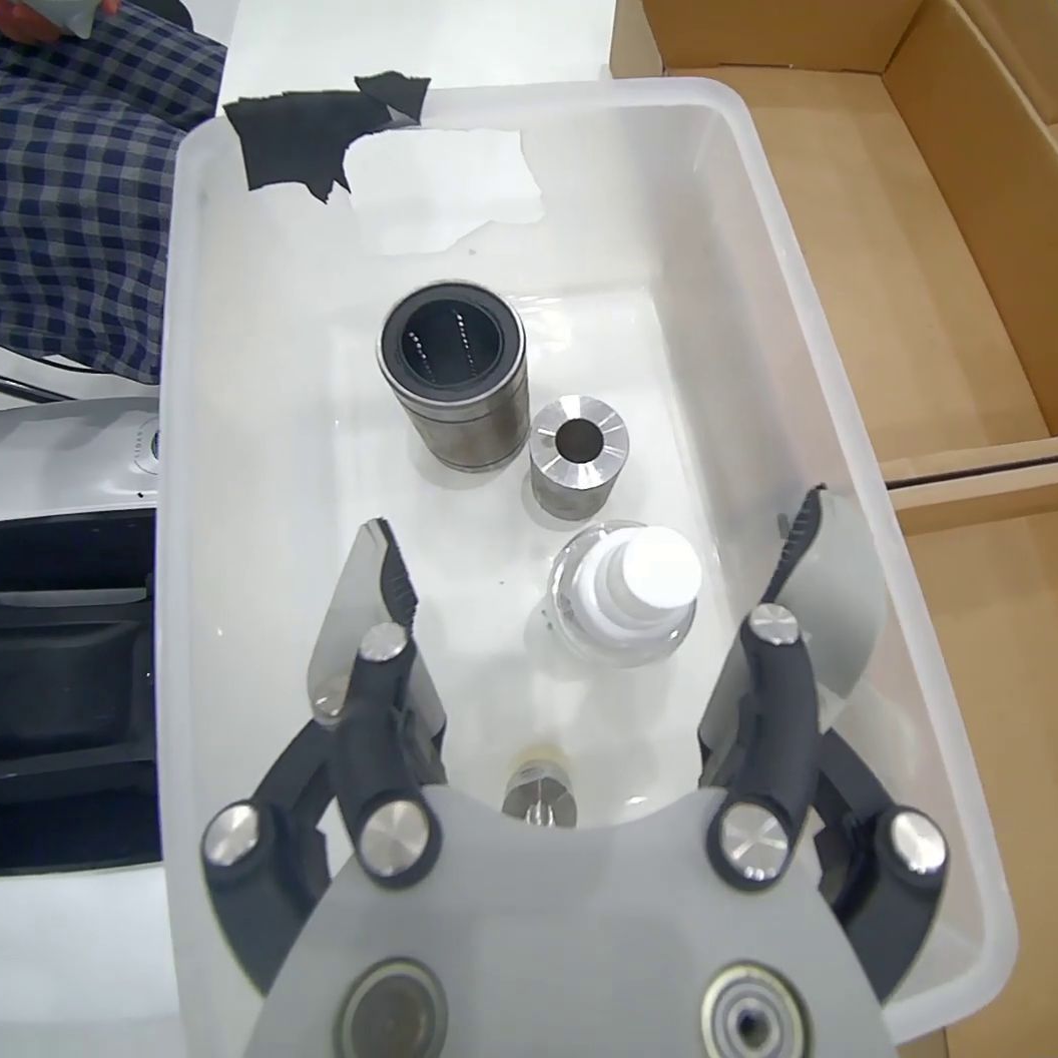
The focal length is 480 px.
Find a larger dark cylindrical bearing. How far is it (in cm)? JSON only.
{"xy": [454, 347], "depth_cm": 18.8}
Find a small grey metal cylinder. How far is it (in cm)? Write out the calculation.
Pixel: (578, 442)
Opposite edges: (529, 434), (617, 478)
Span in pixels = √((617 - 529)² + (478 - 434)²) = 98 px
Actual span ≈ 3.6 cm
Distance from the camera = focal length × actual span / span in pixels = 480 × 3.6 / 98 = 17.6 cm
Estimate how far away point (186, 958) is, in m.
0.09
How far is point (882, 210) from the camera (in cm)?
28.3
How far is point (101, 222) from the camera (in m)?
0.30
